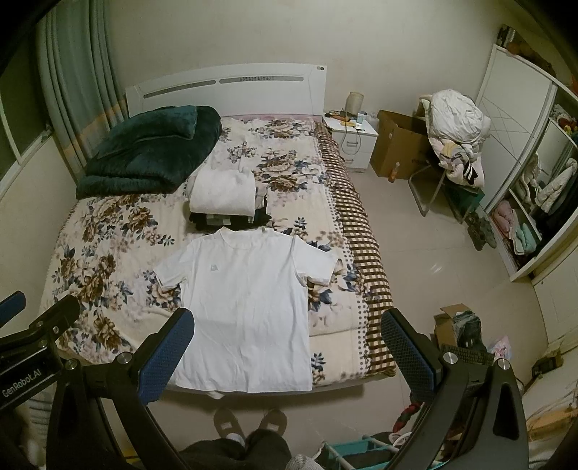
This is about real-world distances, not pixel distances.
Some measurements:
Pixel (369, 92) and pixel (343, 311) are 191 centimeters apart.
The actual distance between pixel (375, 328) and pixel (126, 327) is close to 100 centimeters.
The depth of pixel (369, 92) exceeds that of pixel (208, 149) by 30 centimeters.
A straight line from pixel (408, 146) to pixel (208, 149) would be 166 centimeters long.
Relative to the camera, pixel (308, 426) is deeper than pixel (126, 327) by 28 centimeters.
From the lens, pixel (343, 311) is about 84 centimeters away.
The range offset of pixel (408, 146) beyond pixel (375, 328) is 82 centimeters.
